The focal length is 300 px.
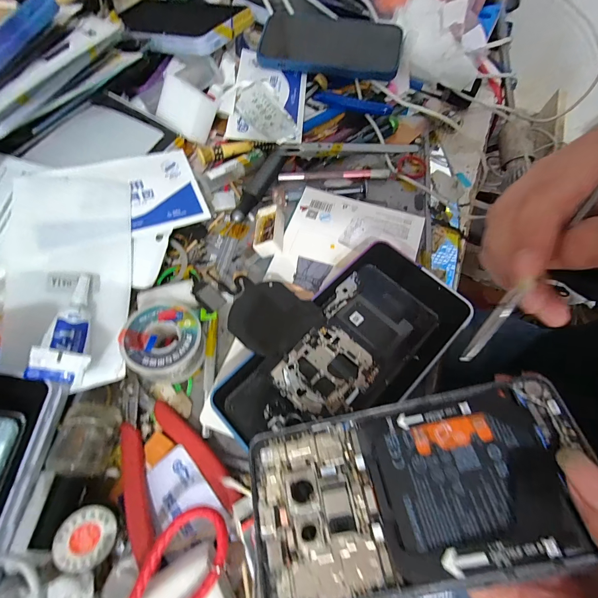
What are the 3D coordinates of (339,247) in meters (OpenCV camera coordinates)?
(0.037, -0.046, 0.273)

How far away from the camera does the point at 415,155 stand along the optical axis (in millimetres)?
335

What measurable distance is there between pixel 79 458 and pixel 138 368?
0.200ft

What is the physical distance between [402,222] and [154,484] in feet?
0.940

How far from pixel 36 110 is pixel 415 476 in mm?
401

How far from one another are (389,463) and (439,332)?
11.4cm

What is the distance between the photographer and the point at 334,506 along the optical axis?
0.471 feet

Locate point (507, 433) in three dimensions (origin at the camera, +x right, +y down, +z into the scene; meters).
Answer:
(0.101, 0.065, 0.146)

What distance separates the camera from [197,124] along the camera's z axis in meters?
0.340

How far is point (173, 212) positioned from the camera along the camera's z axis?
0.909 feet

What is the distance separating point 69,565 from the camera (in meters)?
0.168

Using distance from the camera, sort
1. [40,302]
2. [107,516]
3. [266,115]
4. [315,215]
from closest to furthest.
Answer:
[107,516] < [40,302] < [315,215] < [266,115]

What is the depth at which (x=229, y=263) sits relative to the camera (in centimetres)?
28.3

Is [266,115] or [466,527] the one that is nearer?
[466,527]

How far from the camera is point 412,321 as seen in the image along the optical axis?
0.767ft

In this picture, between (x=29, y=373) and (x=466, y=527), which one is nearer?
(x=466, y=527)

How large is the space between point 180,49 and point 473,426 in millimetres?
445

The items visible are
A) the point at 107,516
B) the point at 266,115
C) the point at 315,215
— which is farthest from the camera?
the point at 266,115

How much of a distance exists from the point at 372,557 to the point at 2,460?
207 millimetres

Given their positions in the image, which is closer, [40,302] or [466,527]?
[466,527]

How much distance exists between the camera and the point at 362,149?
322mm

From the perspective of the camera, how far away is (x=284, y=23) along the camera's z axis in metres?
0.381

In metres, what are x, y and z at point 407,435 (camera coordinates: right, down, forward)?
(0.055, 0.069, 0.153)
